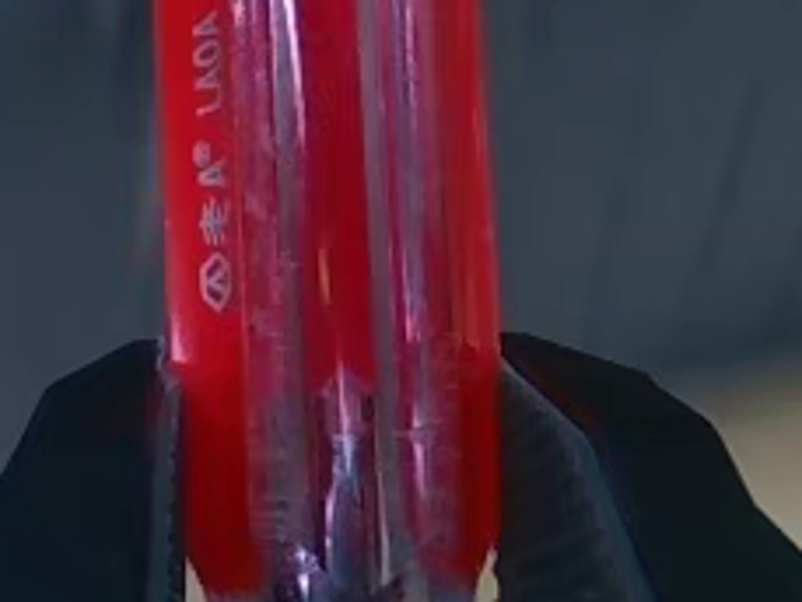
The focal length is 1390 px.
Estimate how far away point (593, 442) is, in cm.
8.2
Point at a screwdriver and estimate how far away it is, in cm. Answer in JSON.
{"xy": [334, 316], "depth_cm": 9.0}
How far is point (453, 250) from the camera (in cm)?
9.2
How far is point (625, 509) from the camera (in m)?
0.08
